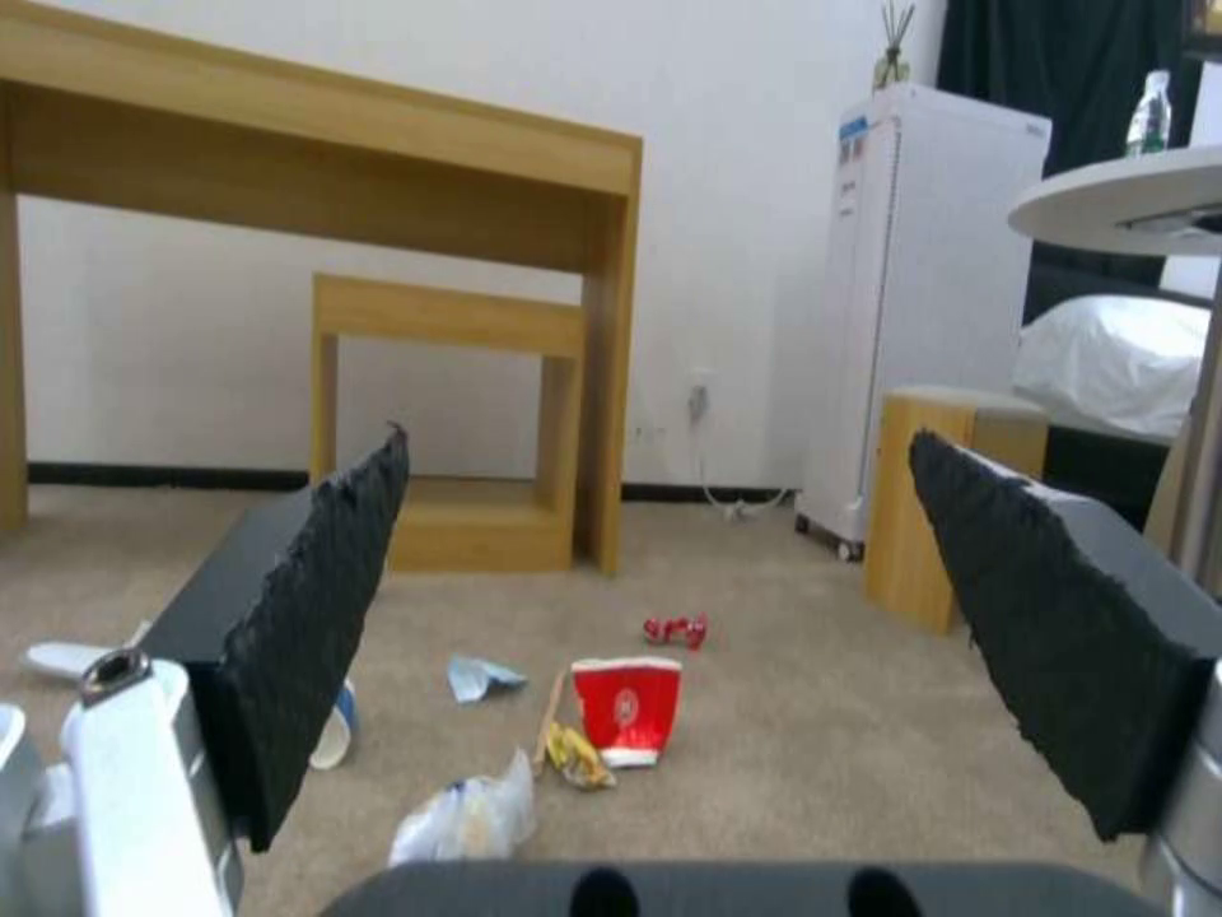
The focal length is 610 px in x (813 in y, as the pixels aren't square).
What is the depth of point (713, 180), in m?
2.162
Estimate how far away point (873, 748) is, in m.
0.961
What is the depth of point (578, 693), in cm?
84.7
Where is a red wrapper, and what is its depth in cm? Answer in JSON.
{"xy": [630, 696], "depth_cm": 86.4}
